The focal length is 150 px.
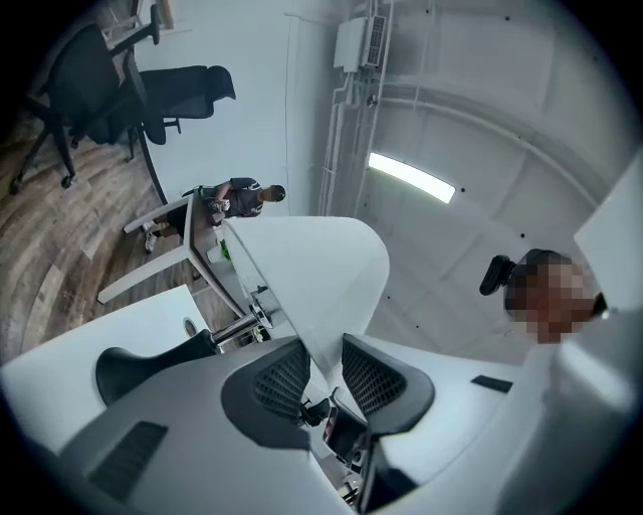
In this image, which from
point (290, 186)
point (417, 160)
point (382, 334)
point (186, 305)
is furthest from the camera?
point (382, 334)

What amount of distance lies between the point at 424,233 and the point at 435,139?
160.7 centimetres

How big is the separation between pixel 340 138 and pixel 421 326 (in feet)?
14.226

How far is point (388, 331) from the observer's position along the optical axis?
4090 mm

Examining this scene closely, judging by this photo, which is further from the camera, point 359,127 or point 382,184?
point 382,184

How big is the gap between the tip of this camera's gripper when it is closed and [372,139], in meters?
2.548

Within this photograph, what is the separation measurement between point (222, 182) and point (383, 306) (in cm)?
463.7

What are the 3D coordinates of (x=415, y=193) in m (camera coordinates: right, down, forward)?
(1.642, -1.151, 2.333)

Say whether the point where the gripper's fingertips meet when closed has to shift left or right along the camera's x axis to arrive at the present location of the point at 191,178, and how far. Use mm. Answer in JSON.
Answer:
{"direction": "left", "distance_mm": 1964}

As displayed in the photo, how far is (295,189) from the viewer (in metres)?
2.910

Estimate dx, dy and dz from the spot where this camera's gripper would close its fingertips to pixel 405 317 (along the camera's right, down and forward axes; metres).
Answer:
(2.129, 1.479, 3.398)

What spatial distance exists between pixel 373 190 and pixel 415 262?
176.8 cm

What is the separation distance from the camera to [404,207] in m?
2.634

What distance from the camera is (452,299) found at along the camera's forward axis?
7.736ft

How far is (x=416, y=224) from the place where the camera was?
256.0 centimetres

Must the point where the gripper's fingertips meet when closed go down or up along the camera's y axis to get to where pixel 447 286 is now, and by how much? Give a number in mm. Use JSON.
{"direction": "down", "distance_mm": 478}

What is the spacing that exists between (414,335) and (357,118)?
16.218 ft

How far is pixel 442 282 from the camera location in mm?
2462

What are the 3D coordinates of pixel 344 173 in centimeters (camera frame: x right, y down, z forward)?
(43.9, -175.9, 288.8)

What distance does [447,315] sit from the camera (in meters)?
2.515

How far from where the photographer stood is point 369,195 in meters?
3.210

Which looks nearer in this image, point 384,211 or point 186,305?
point 186,305

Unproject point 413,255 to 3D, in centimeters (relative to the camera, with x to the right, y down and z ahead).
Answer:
(186.1, -4.8, 285.1)

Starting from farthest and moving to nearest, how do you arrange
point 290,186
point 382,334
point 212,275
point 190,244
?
point 382,334
point 290,186
point 212,275
point 190,244

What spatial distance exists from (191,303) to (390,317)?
14.675 feet

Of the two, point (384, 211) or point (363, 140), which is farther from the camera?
point (384, 211)

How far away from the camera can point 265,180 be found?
2449 millimetres
